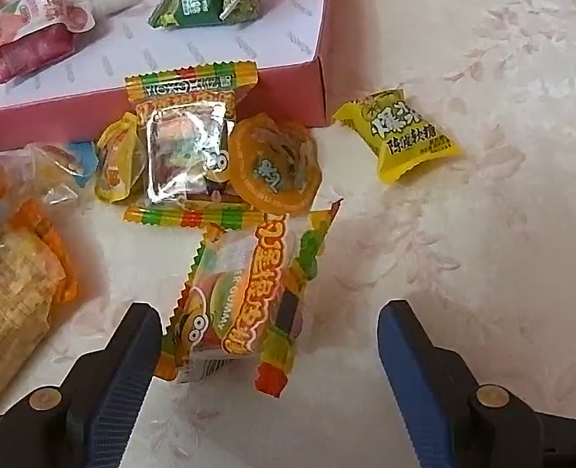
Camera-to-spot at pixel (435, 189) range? Measured from the camera, the spot at pixel (435, 189) is 6.0 inches away.
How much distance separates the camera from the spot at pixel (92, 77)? The range from the camera to the spot at pixel (92, 77) is 8.6 inches.
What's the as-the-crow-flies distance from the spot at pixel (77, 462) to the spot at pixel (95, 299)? The distance separating the spot at pixel (77, 462) and the spot at pixel (95, 299) is roughly 3.6 inches.
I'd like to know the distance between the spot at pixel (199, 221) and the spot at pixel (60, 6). From the spot at pixel (199, 221) to the spot at pixel (60, 6) it is 7.4 inches.
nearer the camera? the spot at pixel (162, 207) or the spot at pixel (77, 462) Of the spot at pixel (162, 207) and the spot at pixel (77, 462), the camera is closer to the spot at pixel (77, 462).
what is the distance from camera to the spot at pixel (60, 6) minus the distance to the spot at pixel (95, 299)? In this image, the spot at pixel (60, 6) is behind the spot at pixel (95, 299) by roughly 3.0 inches.
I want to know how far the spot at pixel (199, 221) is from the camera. The estimated depth of the spot at pixel (199, 221) from the camera is 6.0 inches.
